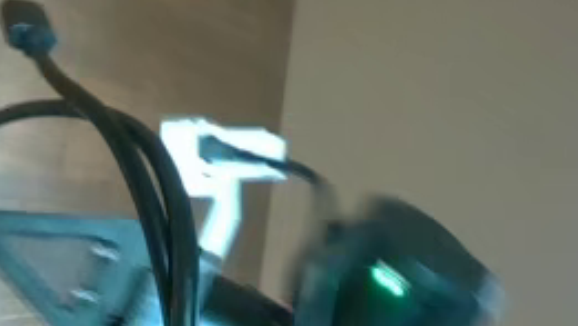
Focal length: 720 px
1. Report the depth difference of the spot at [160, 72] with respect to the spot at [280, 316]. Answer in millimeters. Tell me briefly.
Around 382 mm, I think.
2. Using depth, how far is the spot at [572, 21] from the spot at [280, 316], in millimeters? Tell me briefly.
Around 712 mm, point to point.
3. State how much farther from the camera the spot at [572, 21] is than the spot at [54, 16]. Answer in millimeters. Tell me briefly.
347 mm.
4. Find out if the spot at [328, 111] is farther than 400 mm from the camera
Yep.
